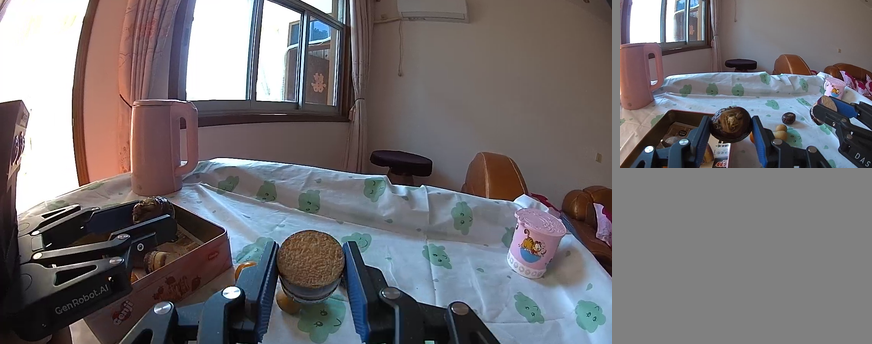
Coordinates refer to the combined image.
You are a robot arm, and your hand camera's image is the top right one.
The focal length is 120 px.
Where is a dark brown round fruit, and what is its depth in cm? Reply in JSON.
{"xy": [732, 131], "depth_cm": 10.0}
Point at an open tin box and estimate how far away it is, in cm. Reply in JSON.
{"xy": [687, 112], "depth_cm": 24.3}
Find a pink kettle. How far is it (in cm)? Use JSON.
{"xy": [638, 76], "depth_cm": 30.0}
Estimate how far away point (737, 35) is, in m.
2.391
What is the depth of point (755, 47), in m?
2.385
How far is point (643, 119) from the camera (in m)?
0.262
